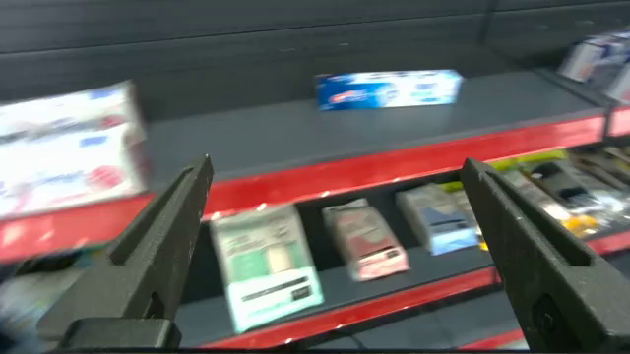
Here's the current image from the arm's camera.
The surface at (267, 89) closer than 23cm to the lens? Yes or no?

No

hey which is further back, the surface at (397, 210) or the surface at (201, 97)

The surface at (397, 210)

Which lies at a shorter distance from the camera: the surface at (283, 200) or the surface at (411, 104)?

The surface at (283, 200)

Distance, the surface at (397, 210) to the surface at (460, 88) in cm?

43.5cm

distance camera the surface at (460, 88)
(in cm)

51.2cm

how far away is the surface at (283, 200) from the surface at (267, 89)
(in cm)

21.4cm

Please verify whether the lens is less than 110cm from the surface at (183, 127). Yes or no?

Yes

